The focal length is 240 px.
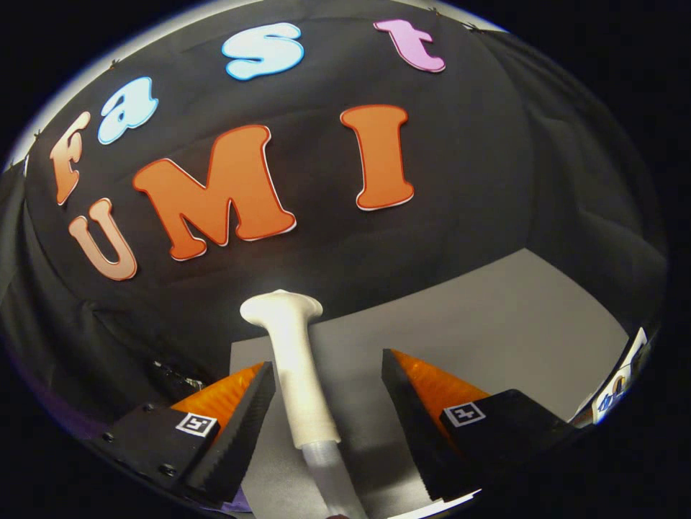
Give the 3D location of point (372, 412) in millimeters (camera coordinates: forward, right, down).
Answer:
(174, 29, 161)

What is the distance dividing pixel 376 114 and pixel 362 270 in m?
0.529

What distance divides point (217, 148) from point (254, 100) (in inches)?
6.63

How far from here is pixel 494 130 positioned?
551mm

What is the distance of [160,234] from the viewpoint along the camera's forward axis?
499 millimetres

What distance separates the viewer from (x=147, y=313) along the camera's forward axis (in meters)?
0.616

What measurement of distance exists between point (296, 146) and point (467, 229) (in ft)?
2.027

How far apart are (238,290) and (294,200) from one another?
352 mm

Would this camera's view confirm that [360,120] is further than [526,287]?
Yes

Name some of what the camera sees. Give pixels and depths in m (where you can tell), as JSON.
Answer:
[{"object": "black cloth wall", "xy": [473, 180], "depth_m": 0.646}, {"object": "clear hose", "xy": [332, 476]}, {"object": "white garment steamer", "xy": [301, 375]}]

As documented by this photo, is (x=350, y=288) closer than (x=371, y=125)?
No

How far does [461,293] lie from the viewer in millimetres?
291

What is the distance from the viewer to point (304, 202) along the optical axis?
58.6 centimetres

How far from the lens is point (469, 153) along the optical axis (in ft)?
1.951

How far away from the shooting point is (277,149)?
1.627 ft

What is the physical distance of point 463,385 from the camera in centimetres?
9.4

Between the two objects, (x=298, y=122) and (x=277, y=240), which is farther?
(x=277, y=240)

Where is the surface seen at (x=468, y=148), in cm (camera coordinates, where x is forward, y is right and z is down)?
(58.7, 38.9, -39.7)
